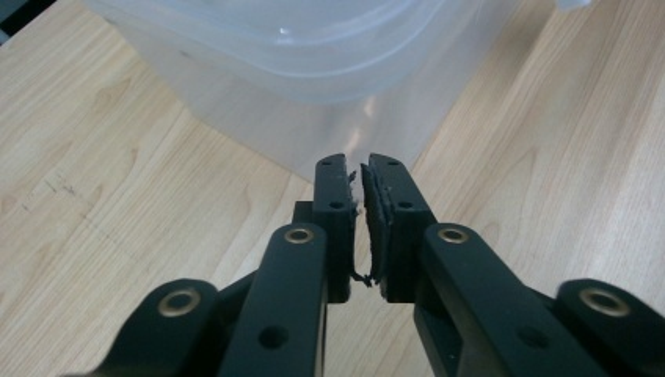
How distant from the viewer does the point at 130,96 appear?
0.874 feet

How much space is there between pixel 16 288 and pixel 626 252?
333 millimetres

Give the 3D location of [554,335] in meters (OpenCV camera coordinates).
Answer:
(0.033, 0.021, 0.050)

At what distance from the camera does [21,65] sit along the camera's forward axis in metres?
0.315

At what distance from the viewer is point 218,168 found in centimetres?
21.8

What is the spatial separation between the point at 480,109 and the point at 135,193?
0.736ft

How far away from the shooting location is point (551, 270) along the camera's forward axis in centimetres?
15.7

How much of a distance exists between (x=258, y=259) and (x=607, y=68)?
0.232 meters

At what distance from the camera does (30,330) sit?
192 millimetres

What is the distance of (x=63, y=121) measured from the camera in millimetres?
268

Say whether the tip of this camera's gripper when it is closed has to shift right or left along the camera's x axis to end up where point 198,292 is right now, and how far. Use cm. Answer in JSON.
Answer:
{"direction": "left", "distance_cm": 3.4}

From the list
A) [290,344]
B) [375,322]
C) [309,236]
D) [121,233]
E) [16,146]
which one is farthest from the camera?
[16,146]

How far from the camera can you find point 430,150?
0.197 m

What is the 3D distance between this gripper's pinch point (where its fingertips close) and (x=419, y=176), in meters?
0.088

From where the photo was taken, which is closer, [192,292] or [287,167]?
[192,292]

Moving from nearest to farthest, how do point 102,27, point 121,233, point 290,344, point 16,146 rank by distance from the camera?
point 290,344 < point 121,233 < point 16,146 < point 102,27

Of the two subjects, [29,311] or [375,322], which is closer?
[375,322]

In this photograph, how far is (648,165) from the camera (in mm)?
170

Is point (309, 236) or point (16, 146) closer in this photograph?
point (309, 236)

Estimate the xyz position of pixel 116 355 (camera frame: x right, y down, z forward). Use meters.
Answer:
(-0.032, 0.024, 0.049)

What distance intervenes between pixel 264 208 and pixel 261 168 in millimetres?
27

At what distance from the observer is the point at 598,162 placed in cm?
17.6

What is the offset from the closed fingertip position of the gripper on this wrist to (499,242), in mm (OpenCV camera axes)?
(72, 25, 56)

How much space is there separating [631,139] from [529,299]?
18.0 centimetres

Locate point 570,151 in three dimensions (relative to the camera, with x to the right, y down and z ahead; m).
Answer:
(0.127, -0.020, 0.181)

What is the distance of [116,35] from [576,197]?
1.237ft

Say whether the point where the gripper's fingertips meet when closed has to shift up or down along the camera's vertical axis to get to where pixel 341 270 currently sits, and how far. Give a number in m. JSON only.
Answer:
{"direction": "down", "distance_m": 0.019}
